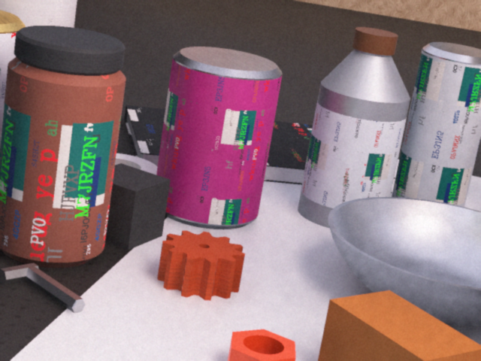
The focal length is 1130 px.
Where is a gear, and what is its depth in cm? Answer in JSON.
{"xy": [201, 265], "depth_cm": 64.1}
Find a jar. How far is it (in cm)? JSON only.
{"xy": [59, 144], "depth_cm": 62.5}
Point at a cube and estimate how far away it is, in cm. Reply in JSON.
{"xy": [136, 207], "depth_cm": 69.0}
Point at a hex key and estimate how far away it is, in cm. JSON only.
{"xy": [43, 284], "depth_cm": 61.6}
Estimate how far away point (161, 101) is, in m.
1.069
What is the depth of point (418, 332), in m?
0.542
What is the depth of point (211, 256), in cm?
64.3
